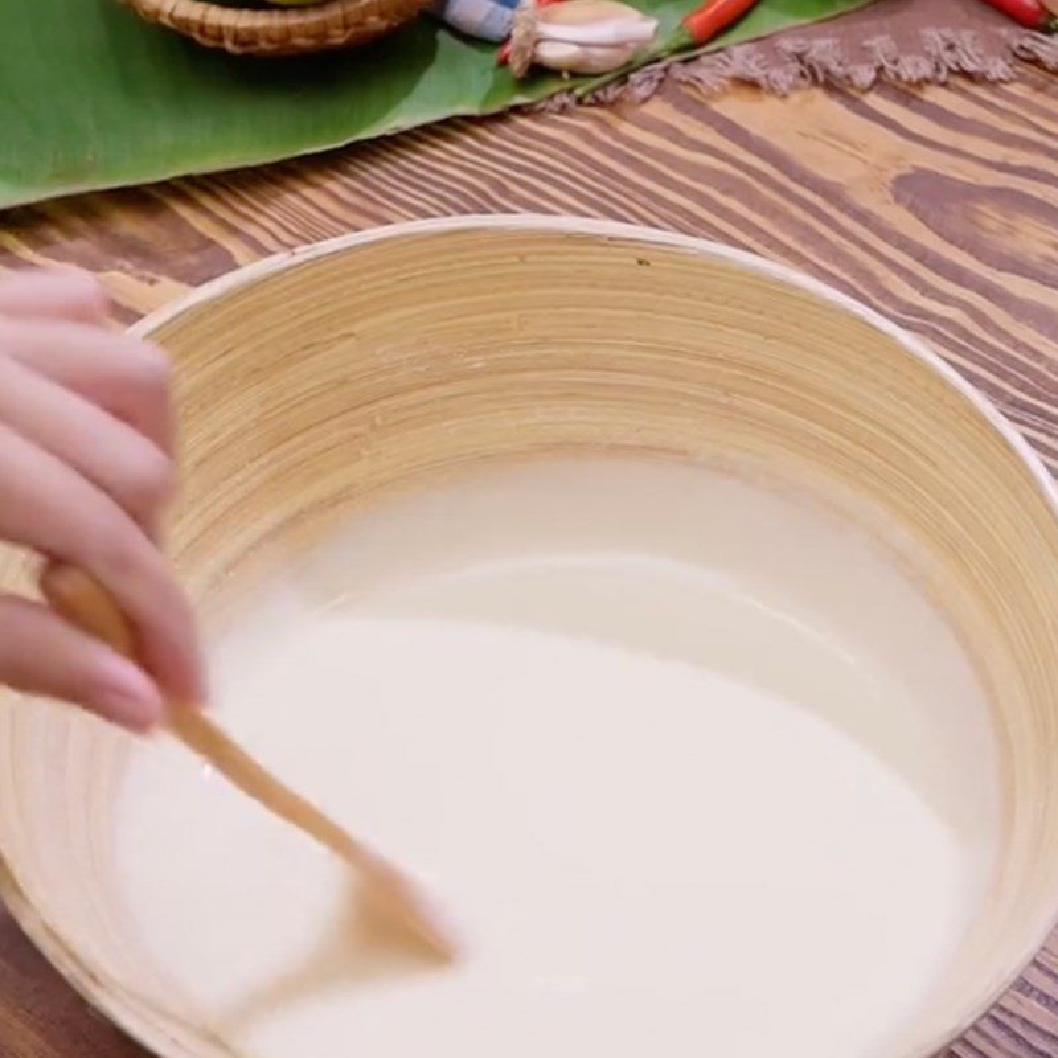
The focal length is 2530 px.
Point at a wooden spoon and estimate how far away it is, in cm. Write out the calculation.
Position in the image: (251, 774)
Edge pixels: (45, 571), (454, 956)
Size in the image = √((454 - 45)² + (956 - 571)²) = 562 px
Actual size ≈ 13.5 cm
Distance from the camera = focal length × actual size / size in the image = 2530 × 13.5 / 562 = 60.8 cm
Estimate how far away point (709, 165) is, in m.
0.899
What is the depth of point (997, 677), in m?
0.694
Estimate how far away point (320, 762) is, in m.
0.738
